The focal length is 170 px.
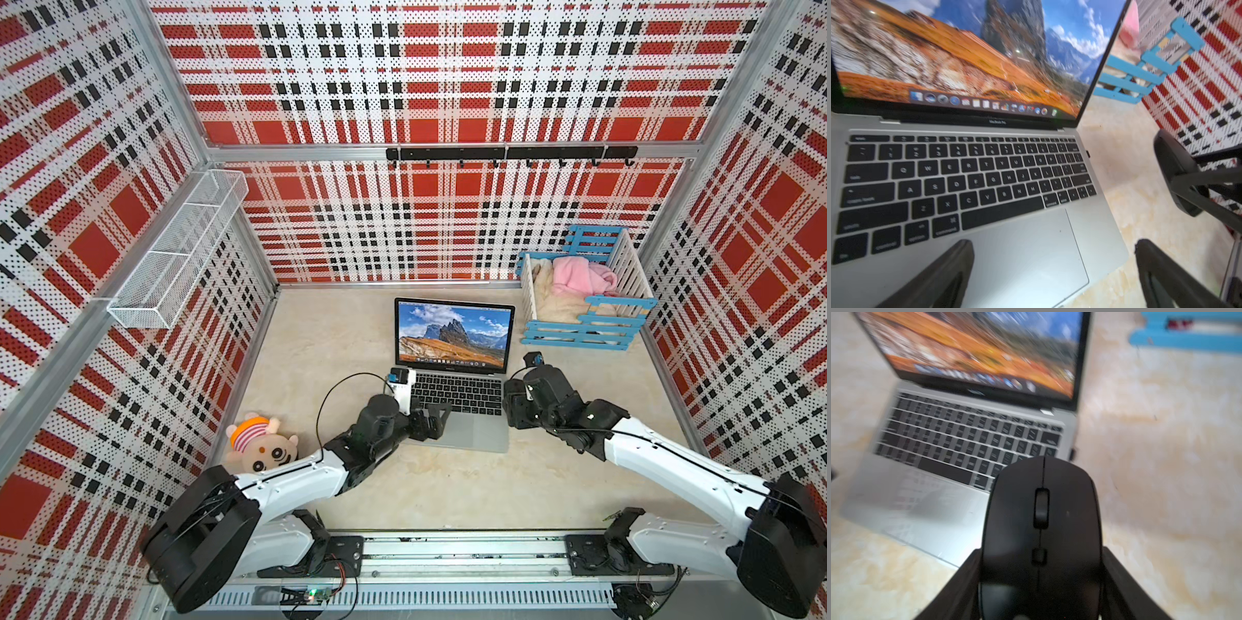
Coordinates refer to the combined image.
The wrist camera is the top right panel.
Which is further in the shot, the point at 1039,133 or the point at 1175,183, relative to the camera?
the point at 1039,133

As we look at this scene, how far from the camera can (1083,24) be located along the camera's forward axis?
0.21 meters

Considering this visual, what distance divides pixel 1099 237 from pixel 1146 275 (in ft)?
0.54

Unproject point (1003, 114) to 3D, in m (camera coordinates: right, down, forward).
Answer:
(-0.044, -0.051, 0.245)

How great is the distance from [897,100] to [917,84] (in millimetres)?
25

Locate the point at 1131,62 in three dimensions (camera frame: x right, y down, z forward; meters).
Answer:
(0.230, -0.208, 0.396)

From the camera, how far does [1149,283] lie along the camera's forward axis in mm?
82

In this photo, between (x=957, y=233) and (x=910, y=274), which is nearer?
(x=910, y=274)

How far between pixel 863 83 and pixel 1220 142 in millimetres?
771

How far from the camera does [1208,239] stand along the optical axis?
36.9cm

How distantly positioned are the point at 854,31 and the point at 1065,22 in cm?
19.2

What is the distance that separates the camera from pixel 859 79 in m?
0.17

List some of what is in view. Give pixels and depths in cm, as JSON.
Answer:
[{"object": "trackpad", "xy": [1029, 248], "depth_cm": 19.3}]

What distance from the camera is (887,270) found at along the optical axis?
0.470 feet

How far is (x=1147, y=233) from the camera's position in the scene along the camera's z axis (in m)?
0.29

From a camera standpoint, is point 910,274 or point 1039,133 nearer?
point 910,274

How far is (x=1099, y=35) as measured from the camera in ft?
0.75

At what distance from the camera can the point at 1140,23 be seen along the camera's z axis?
506 mm
